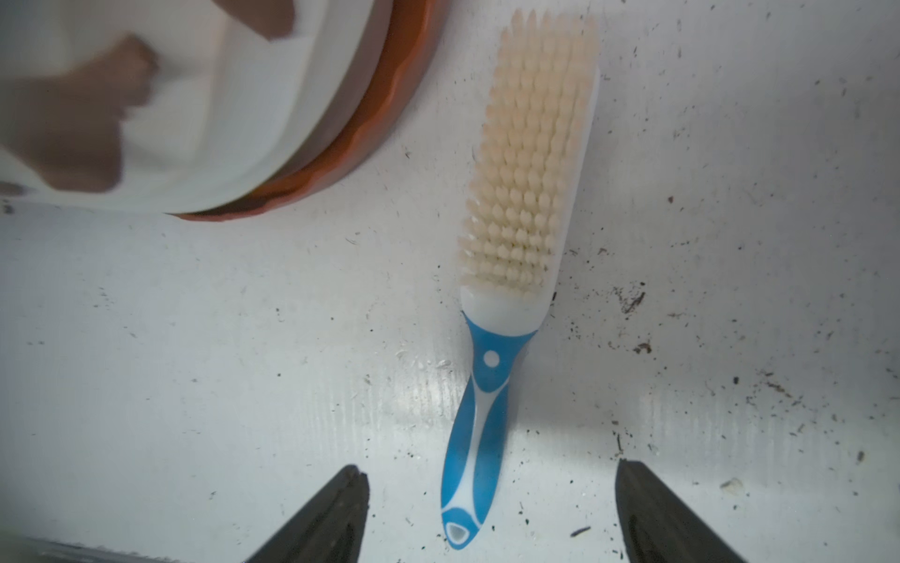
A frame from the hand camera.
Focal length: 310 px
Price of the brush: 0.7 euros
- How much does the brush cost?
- 0.7 euros
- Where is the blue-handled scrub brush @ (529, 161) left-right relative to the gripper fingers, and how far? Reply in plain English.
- 15 mm right, roughly.
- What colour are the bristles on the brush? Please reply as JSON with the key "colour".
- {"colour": "cream"}
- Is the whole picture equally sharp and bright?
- No, it is a little soft overall, and the corners are darker and blurrier than the middle.
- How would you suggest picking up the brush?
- Grip it around the narrow handle and keep clear of the bristles.
